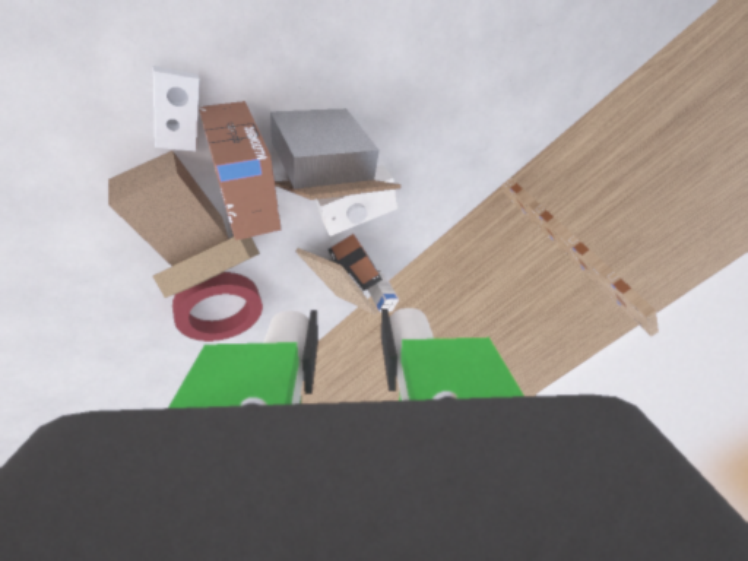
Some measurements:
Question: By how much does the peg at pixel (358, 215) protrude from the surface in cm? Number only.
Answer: 0.9

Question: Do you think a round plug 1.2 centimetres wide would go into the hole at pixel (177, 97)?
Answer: Yes

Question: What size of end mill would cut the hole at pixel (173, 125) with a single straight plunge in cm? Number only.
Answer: 1.1

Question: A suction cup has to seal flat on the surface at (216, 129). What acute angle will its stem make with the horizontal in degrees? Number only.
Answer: 0

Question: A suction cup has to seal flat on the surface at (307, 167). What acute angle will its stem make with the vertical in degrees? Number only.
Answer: 0

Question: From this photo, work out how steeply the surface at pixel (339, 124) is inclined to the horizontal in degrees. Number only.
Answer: 90

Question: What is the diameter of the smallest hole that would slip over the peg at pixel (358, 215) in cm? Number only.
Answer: 2.4

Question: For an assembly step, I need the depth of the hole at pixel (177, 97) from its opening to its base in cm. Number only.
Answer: 1.1

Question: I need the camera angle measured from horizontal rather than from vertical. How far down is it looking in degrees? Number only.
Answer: 37

